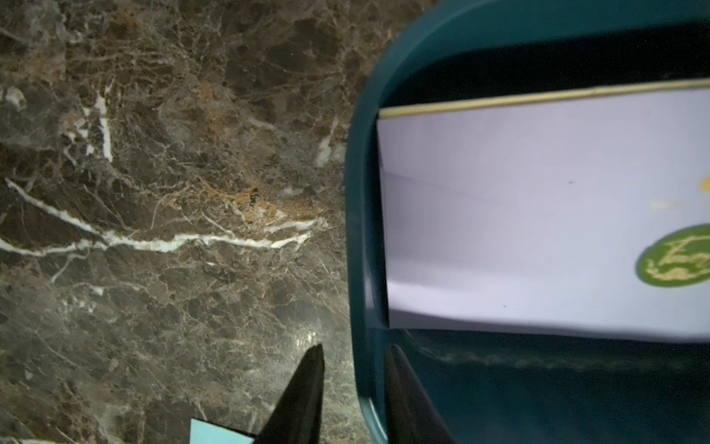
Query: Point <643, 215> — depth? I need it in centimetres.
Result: Estimated at 9.1 centimeters.
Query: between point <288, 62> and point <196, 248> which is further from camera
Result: Point <196, 248>, by depth.
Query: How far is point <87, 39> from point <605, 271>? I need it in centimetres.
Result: 31.0 centimeters
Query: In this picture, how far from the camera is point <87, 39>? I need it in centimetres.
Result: The depth is 15.9 centimeters.
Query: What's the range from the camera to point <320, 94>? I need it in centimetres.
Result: Depth: 14.4 centimeters.
